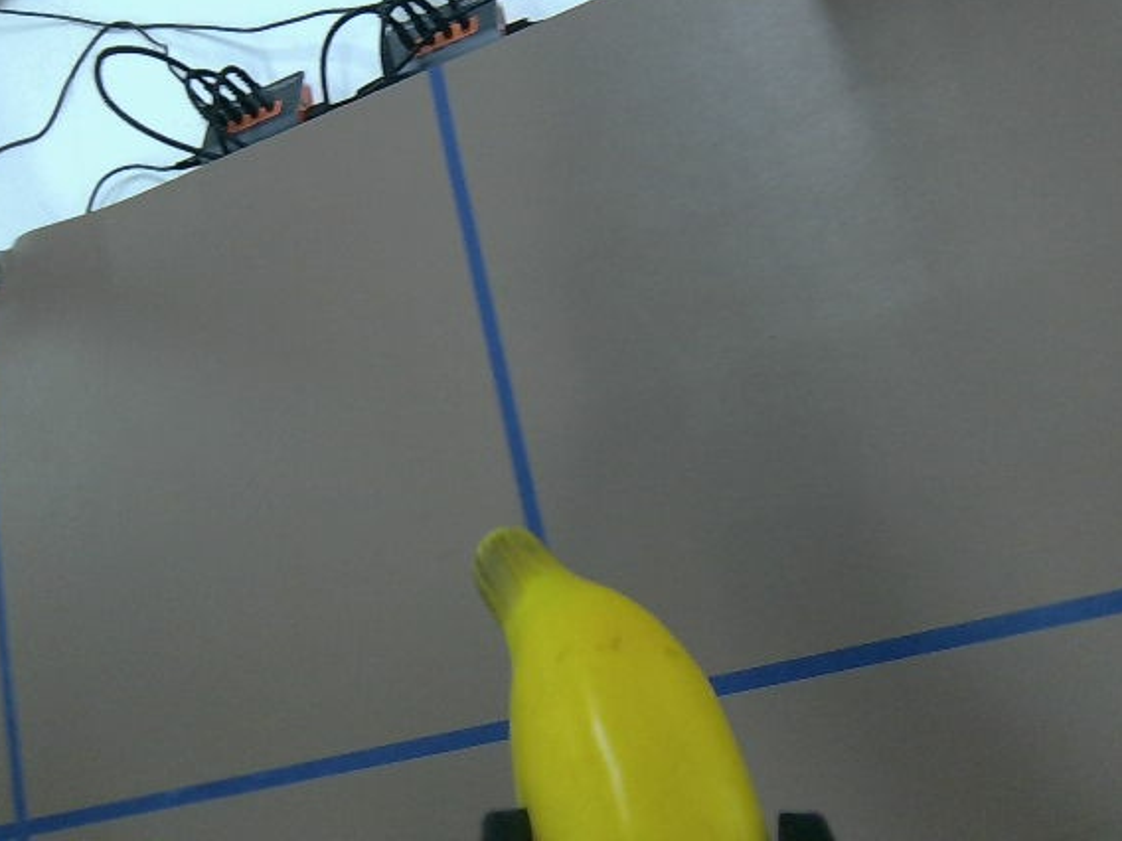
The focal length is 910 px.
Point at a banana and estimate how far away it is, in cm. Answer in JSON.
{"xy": [625, 747], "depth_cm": 13.7}
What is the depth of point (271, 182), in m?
0.611
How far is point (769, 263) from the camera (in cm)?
49.1
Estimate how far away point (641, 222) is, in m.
0.519
